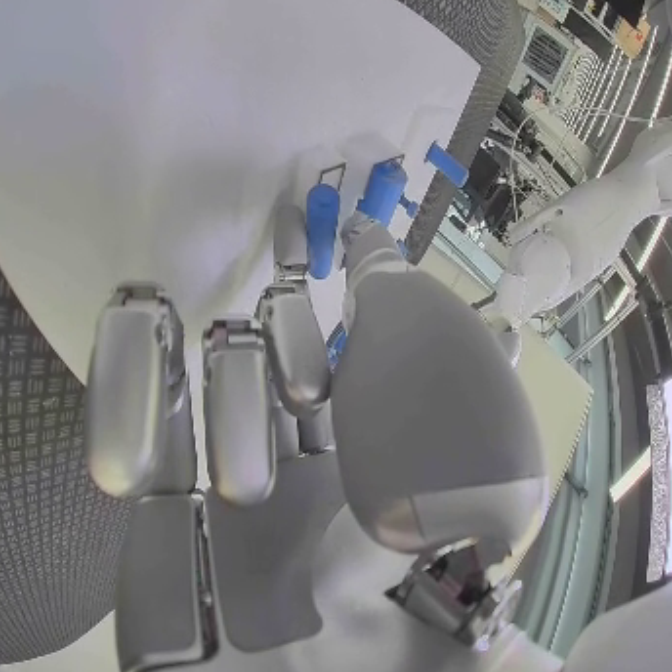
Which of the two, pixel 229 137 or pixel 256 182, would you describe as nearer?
pixel 229 137

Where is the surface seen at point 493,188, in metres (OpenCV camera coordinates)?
(1.009, -0.731, 1.391)

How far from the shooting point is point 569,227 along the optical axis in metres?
0.26

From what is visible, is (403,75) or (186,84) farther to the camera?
(403,75)

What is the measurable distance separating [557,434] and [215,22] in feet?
5.21

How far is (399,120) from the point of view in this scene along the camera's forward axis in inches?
6.06

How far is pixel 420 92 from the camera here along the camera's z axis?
0.15m

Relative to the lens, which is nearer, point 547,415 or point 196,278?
point 196,278

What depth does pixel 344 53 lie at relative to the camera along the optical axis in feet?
0.29

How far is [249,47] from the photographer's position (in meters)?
0.06

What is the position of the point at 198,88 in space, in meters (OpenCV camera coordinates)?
(-0.042, -0.057, 0.058)

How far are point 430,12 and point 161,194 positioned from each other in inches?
6.78

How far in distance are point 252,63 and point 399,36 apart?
9.4 centimetres

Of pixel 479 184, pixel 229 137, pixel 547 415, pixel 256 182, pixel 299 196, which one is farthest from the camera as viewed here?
pixel 479 184

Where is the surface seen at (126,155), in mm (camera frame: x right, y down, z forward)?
(-60, -38, 53)

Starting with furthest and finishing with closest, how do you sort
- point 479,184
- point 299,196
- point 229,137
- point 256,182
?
point 479,184
point 299,196
point 256,182
point 229,137

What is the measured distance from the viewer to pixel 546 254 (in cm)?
28.0

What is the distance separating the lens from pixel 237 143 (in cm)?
8.1

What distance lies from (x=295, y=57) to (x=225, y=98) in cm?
3.1

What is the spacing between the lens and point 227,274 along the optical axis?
0.12m

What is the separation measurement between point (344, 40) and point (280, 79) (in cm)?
3.6

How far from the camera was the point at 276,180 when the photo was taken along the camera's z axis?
107mm

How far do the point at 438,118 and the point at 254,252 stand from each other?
0.674 feet
